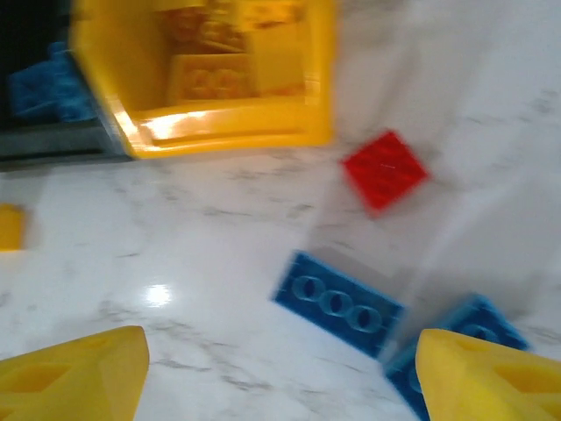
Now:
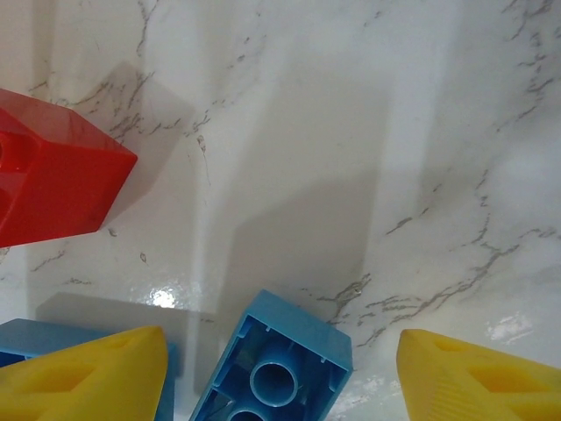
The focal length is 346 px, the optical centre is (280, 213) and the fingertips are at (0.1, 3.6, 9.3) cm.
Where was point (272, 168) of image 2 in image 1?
[495, 230]
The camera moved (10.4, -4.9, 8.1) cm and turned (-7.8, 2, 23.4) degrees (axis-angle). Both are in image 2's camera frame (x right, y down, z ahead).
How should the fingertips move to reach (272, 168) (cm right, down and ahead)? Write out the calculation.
In image 1: (495, 230)
Lens distortion: small
Corrected for the turn = (495, 230) rotated by (7.8, -2, -23.4) degrees = (463, 100)
Parallax in x = 463 - 272 = 191 px
Pixels from centre = 463 - 280 = 183 px
Depth = (focal length × move right - pixels from centre × move ahead) / parallax = (346 × 10.4 - 183 × 8.1) / 191 = (3598.4 - 1482.3) / 191 = 2116.1 / 191 = 11.1 cm
Right of the camera = (x - centre x) × depth / focal length = (272 - 280) × 11.1 / 346 = -0.3 cm
Down from the camera = (y - centre y) × depth / focal length = (168 - 213) × 11.1 / 346 = -1.4 cm
From the fingertips = (right, down, depth) - fingertips = (-0.3, -1.4, 11.1) - (0.1, 3.6, 9.3) = (-0.4, -5.0, 1.8) cm
Between the fingers? no
